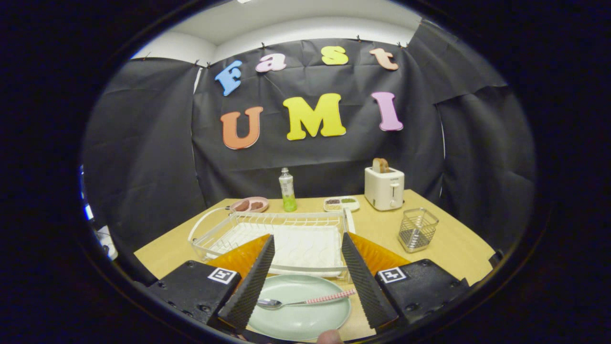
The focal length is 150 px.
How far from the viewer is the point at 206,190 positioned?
903 millimetres

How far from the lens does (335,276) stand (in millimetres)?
241

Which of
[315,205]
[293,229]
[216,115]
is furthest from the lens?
[216,115]

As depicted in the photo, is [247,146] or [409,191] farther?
[247,146]

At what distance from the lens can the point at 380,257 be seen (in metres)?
0.09

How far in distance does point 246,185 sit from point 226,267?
90.5 cm

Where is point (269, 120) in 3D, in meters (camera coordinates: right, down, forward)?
(-0.246, -0.386, 0.855)

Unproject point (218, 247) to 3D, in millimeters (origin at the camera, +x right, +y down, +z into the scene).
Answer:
(-275, 244, 351)

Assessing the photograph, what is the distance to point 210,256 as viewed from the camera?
0.29 meters

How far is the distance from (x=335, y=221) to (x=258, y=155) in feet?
2.07

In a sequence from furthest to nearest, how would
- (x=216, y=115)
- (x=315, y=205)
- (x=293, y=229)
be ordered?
(x=216, y=115) → (x=315, y=205) → (x=293, y=229)

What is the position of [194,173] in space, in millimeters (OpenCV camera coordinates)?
(-804, -24, 847)

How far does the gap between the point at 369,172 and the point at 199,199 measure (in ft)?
3.57

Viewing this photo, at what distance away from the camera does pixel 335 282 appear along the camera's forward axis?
0.761ft

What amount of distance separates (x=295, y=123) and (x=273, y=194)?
0.51m

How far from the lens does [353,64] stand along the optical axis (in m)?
0.76

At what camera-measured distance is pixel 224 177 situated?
0.90 m

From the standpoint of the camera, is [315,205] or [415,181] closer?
[315,205]

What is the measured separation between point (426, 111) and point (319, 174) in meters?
0.93

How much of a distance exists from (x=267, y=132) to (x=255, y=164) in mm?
236

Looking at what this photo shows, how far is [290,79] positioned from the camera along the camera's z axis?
80.1 cm

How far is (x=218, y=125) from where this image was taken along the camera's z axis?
85.8 cm
